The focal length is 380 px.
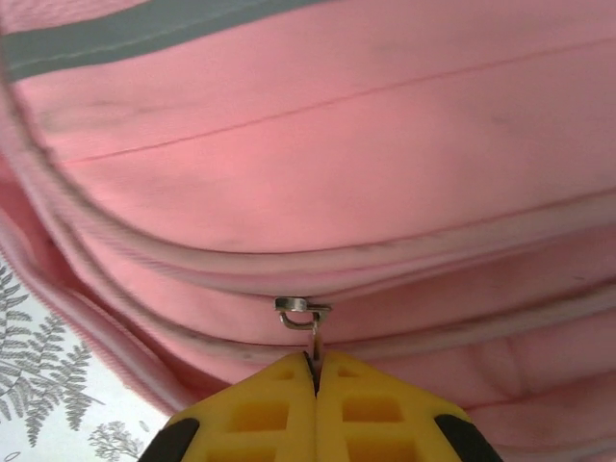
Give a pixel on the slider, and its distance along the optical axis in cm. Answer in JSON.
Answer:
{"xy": [301, 307], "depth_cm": 10.0}

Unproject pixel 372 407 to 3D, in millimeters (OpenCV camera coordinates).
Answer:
(12, 34, 72)

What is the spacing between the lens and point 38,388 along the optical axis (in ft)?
0.560

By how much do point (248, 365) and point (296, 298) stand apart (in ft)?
0.090

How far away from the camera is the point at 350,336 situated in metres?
0.107

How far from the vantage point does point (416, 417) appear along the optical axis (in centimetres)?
6.2

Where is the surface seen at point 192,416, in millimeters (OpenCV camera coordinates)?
(-20, 32, 64)

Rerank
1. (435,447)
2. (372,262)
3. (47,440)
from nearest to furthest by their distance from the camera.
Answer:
(435,447)
(372,262)
(47,440)

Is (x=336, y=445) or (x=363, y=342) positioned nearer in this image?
(x=336, y=445)

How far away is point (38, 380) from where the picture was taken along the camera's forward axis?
0.171m

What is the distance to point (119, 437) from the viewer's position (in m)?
0.171

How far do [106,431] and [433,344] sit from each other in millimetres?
157

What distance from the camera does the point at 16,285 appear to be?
173 millimetres

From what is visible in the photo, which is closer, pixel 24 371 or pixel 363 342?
pixel 363 342

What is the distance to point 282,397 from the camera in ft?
0.235

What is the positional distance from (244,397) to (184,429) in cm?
1.4

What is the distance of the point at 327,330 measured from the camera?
0.107m

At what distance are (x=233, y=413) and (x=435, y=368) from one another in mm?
64
